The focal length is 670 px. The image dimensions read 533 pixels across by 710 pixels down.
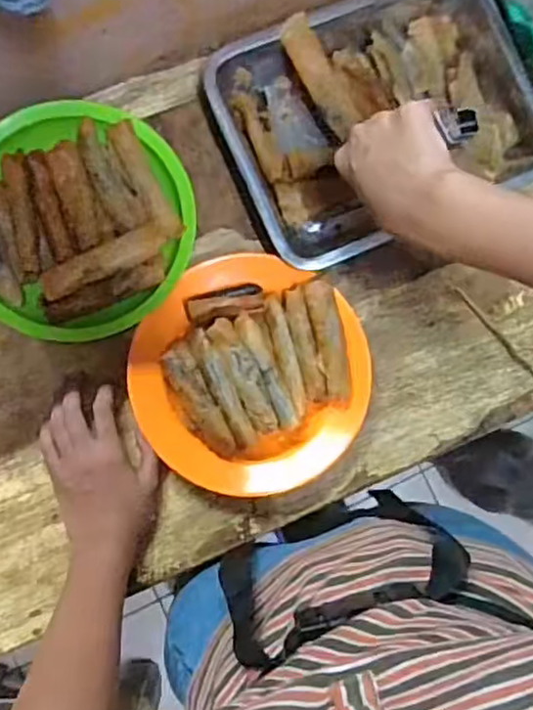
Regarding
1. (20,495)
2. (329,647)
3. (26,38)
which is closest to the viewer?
(329,647)

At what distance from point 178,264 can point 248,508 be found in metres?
0.229

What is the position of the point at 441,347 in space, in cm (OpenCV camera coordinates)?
(16.8, -0.7, 64.7)

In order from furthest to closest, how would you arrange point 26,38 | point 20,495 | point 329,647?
point 20,495 > point 26,38 > point 329,647

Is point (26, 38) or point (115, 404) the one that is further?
point (115, 404)

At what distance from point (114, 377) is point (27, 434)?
95 mm

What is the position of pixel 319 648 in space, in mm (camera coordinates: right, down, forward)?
(27, 148, 334)

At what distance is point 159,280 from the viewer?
58.8 centimetres

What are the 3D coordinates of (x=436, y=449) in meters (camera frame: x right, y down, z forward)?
(0.160, 0.089, 0.633)

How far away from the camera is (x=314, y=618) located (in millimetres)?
393

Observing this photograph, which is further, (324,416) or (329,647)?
(324,416)

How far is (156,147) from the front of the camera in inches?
23.40

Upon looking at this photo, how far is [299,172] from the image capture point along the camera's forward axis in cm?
62.5

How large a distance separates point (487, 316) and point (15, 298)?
1.429ft

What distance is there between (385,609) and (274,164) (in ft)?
1.357

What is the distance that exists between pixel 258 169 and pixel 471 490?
0.911 m

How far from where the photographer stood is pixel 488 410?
25.36 inches

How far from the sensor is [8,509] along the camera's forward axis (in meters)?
0.593

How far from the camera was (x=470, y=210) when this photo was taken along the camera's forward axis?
1.355 feet

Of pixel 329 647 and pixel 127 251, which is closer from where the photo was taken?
pixel 329 647

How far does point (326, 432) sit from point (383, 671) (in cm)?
34.9

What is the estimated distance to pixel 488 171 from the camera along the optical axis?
60.5 cm

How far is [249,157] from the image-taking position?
61.3 cm
